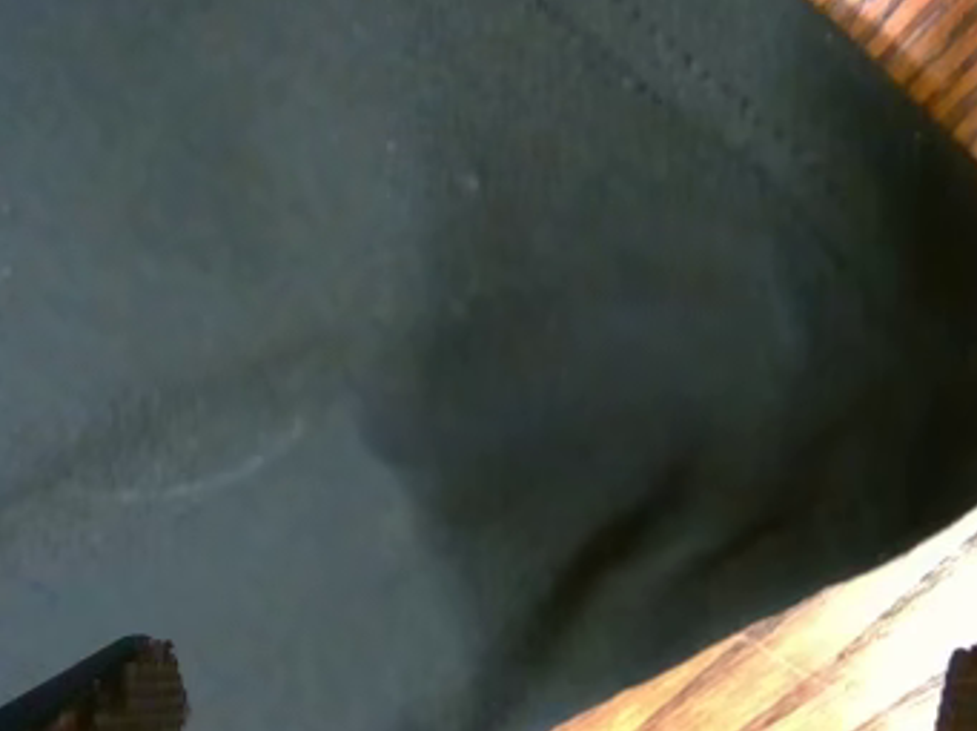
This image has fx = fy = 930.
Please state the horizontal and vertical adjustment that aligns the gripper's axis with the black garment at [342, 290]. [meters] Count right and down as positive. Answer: [-0.030, -0.025]
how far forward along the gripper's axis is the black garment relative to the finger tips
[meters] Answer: 0.049
